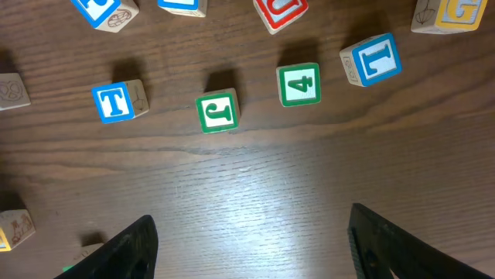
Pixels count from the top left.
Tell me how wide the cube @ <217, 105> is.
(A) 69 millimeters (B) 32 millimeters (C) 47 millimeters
(B) 32 millimeters

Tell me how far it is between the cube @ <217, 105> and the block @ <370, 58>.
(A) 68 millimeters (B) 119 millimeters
(B) 119 millimeters

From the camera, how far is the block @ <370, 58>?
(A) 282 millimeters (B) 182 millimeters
(B) 182 millimeters

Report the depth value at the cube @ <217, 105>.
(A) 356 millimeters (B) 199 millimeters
(B) 199 millimeters

